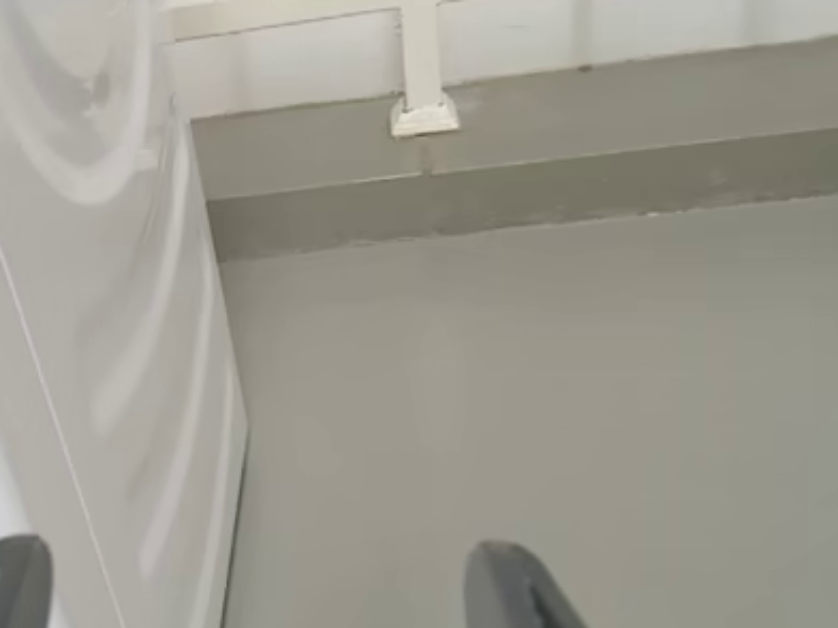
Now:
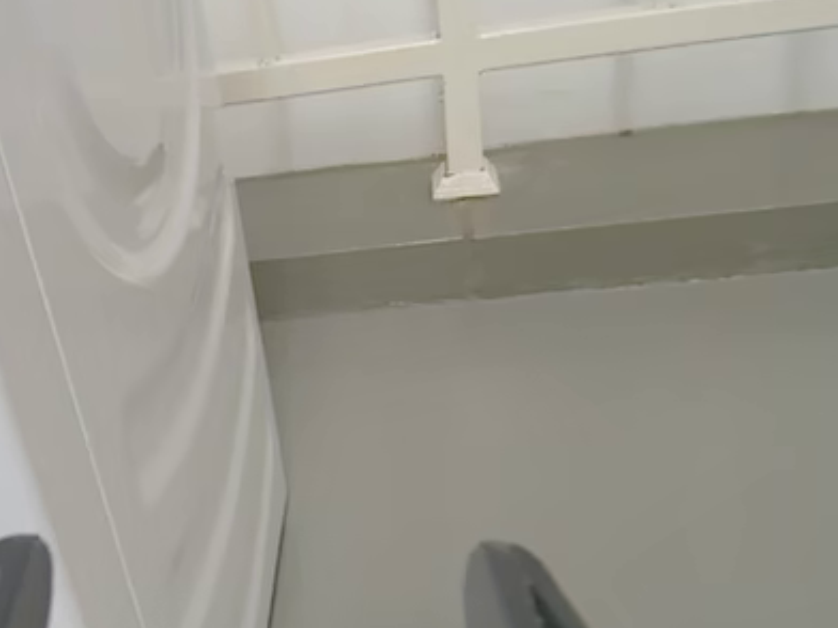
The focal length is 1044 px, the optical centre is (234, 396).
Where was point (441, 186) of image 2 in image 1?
[400, 122]
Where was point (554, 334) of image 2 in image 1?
[514, 269]
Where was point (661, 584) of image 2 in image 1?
[618, 510]
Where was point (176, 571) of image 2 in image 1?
[133, 498]
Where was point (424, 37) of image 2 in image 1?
out of view
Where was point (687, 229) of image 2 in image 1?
[645, 163]
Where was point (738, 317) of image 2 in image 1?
[695, 249]
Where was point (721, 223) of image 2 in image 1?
[679, 156]
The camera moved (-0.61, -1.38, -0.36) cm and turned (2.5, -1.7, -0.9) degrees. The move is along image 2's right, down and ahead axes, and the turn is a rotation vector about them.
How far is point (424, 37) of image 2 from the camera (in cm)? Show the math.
In image 1: out of view, so can't triangulate
Estimated depth: about 97.4 cm
